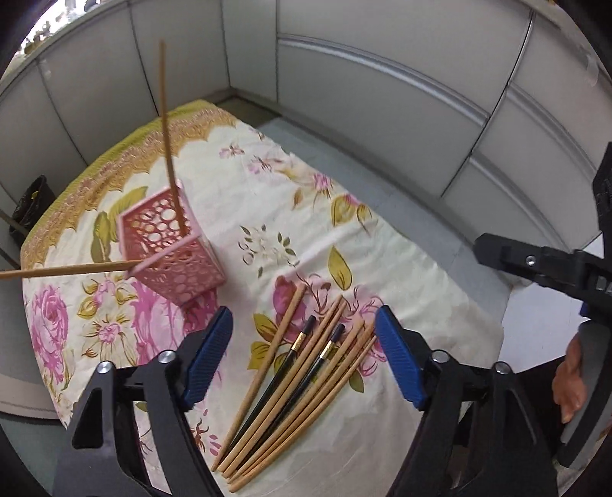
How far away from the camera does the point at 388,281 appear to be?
0.851 ft

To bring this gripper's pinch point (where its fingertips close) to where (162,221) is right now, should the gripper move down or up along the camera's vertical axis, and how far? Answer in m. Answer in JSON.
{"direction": "up", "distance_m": 0.064}

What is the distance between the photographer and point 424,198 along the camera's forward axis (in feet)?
2.272

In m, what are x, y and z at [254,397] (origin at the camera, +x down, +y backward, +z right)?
(0.145, -0.195, -0.051)

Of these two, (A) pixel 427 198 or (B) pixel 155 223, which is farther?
(A) pixel 427 198

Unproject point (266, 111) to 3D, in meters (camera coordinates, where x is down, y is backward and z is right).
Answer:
(-0.656, -0.970, -0.188)

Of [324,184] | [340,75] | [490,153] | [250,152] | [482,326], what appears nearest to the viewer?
[482,326]

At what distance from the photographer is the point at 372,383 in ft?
0.678

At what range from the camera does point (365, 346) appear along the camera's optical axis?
22.5 cm

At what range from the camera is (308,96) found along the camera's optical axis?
0.721m

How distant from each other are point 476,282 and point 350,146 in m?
0.642

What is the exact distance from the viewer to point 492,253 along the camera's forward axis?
102 millimetres

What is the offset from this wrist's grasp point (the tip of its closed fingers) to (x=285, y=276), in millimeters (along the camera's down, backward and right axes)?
(-5, -128, -22)

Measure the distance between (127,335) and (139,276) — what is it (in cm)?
12.6

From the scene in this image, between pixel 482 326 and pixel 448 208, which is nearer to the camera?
pixel 482 326

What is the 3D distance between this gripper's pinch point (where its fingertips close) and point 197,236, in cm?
10.1

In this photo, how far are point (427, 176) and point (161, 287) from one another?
2.289 ft

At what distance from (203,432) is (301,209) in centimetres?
29.3

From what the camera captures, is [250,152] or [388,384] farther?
[250,152]

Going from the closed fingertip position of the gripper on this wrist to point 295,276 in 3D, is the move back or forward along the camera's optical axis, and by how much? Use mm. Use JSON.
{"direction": "forward", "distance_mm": 130}

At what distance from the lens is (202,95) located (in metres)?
0.903

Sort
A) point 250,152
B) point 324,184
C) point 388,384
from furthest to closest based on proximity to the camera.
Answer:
1. point 250,152
2. point 324,184
3. point 388,384

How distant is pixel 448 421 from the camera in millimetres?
43

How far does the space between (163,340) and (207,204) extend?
19.0cm

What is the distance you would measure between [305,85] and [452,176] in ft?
1.895

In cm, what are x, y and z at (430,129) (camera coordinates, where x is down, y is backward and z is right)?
(-31.8, -50.0, 32.7)

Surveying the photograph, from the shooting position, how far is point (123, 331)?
0.702 feet
